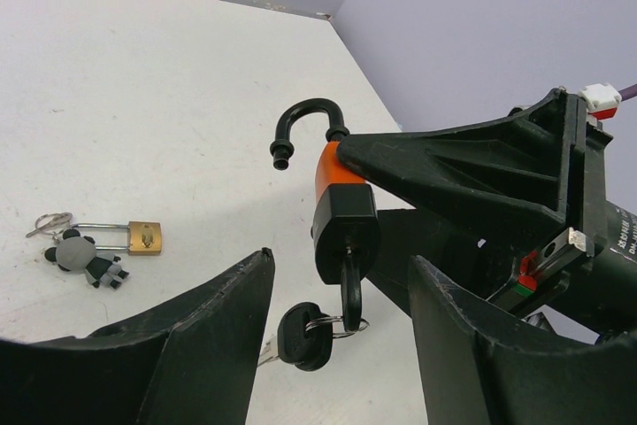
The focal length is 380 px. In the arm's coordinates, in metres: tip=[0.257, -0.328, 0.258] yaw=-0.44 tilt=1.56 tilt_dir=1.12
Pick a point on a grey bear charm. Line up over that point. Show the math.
Grey bear charm: at (73, 254)
Going straight down, the gripper lands at: (338, 260)
Error right in the image: about -0.101 m
Error up in the image: about 0.081 m
Image right, in the arm's axes = (cos(yaw), sin(yaw)) = (cos(-0.44), sin(-0.44)) = (0.905, -0.426)
Image up, in the arm's axes = (-sin(yaw), cos(yaw)) = (0.426, 0.905)
Move = error right * image right + error up * image up = -0.101 * (0.905, -0.426) + 0.081 * (0.426, 0.905) = (-0.057, 0.116) m
Target = tip + move = (0.257, -0.328) + (-0.057, 0.116) = (0.200, -0.212) m
Length of the move = sqrt((-0.057)^2 + 0.116^2) = 0.129 m
Lined up already (within 0.02 m)? 0.129 >= 0.02, so no
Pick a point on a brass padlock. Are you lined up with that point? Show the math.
Brass padlock: at (143, 230)
Going straight down, the gripper lands at: (338, 260)
Error right in the image: about -0.062 m
Error up in the image: about 0.124 m
Image right, in the arm's axes = (cos(yaw), sin(yaw)) = (cos(-0.44), sin(-0.44)) = (0.905, -0.426)
Image up, in the arm's axes = (-sin(yaw), cos(yaw)) = (0.426, 0.905)
Move = error right * image right + error up * image up = -0.062 * (0.905, -0.426) + 0.124 * (0.426, 0.905) = (-0.003, 0.139) m
Target = tip + move = (0.257, -0.328) + (-0.003, 0.139) = (0.254, -0.189) m
Length of the move = sqrt((-0.003)^2 + 0.139^2) = 0.139 m
Lined up (within 0.02 m)? 0.139 >= 0.02, so no
